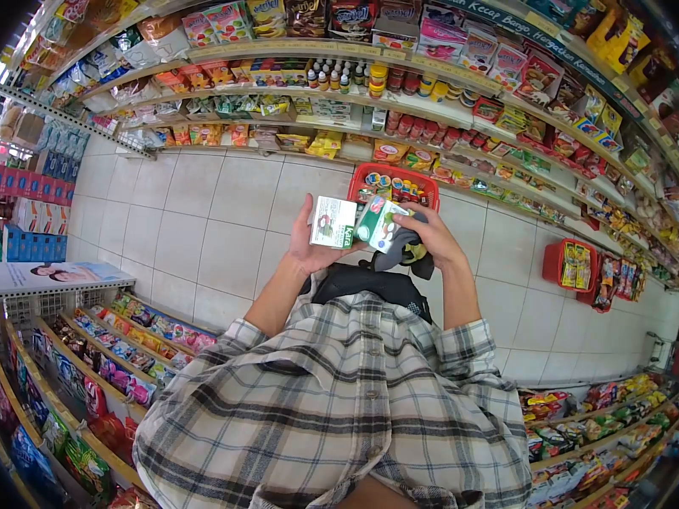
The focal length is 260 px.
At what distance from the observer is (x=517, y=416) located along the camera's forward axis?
0.775ft

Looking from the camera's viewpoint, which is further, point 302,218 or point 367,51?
point 367,51

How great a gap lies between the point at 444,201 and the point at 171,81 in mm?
1332

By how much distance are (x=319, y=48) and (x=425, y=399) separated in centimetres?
70.4

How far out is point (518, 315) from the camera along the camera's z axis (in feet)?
3.823

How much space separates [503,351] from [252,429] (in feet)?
4.869

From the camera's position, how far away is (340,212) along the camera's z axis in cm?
40.6

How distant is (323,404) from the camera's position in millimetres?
216

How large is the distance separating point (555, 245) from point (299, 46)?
1.567 m

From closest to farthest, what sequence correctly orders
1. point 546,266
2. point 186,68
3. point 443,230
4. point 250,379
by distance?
1. point 250,379
2. point 443,230
3. point 186,68
4. point 546,266

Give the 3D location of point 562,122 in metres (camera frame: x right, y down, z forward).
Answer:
(0.589, -0.356, 0.431)

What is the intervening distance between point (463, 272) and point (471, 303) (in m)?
0.054

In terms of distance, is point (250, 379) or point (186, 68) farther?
point (186, 68)

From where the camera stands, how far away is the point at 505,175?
884mm

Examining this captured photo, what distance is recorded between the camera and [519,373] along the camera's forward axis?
1160 mm

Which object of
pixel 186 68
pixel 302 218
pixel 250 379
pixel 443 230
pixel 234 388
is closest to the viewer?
pixel 234 388

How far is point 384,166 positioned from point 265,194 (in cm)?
61.5

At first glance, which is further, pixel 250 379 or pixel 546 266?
pixel 546 266

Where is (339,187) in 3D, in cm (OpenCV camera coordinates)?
(-0.3, -33.7, 128.2)

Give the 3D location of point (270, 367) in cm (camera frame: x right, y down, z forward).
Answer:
(-8.0, 12.9, 27.4)

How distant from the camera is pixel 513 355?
45.85 inches

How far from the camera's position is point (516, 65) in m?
0.381

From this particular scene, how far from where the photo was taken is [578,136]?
44.0cm
